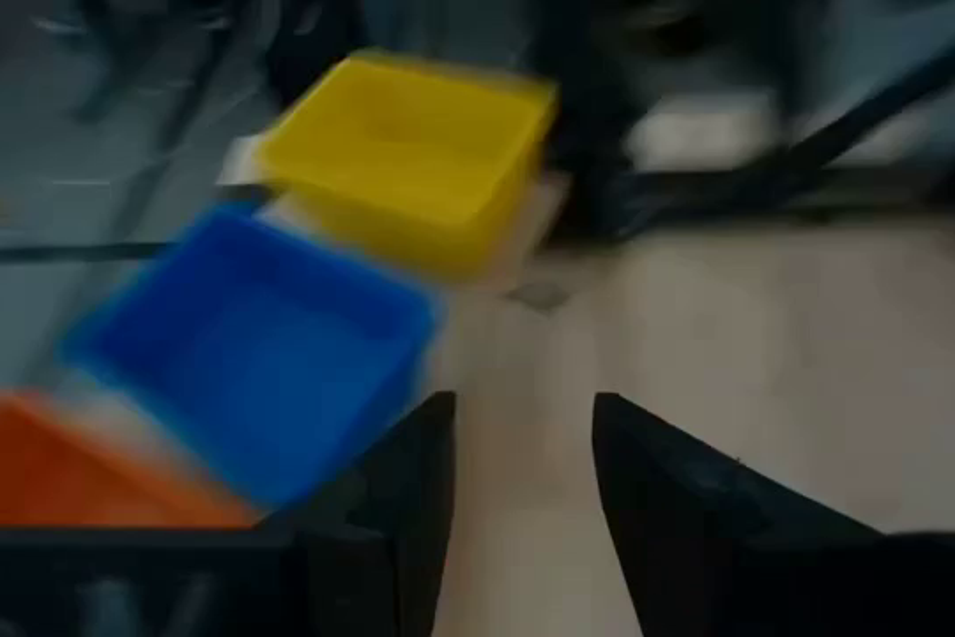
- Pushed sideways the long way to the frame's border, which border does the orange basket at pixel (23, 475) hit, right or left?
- right
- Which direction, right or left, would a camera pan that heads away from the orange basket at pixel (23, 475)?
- right
